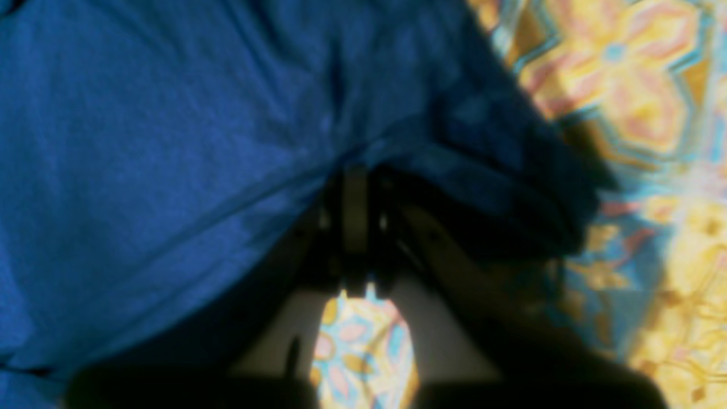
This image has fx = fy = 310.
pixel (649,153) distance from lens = 13.3 cm
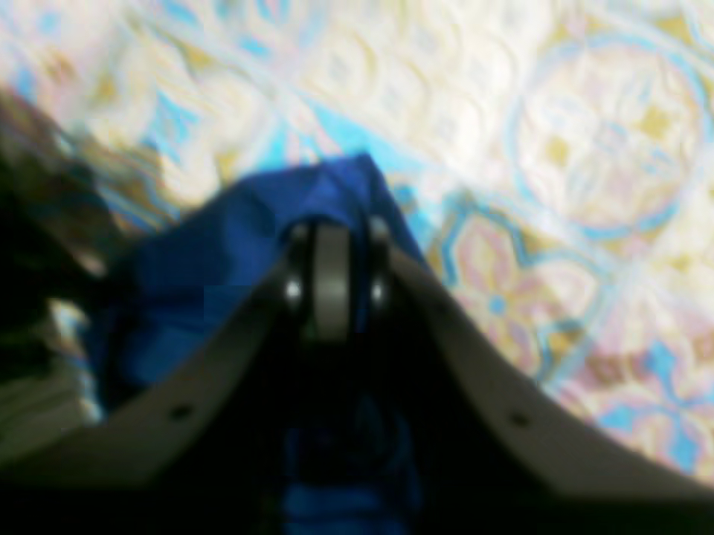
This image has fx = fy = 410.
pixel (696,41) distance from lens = 17.5 cm
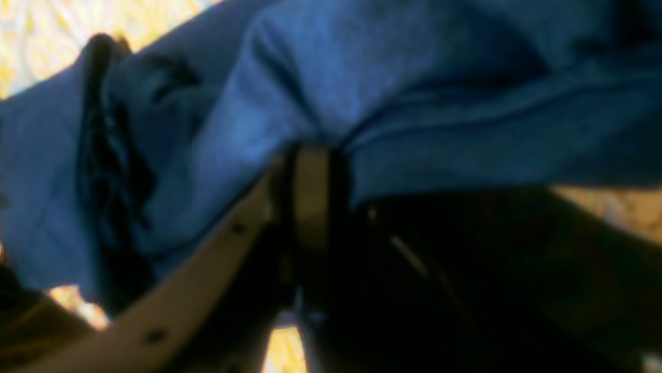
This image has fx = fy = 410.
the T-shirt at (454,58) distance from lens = 9.8 cm
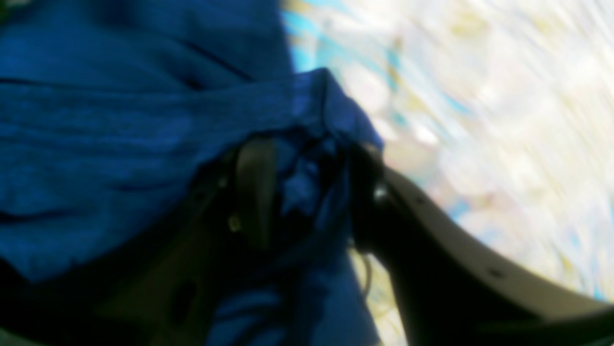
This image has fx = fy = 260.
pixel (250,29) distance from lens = 10.0 cm
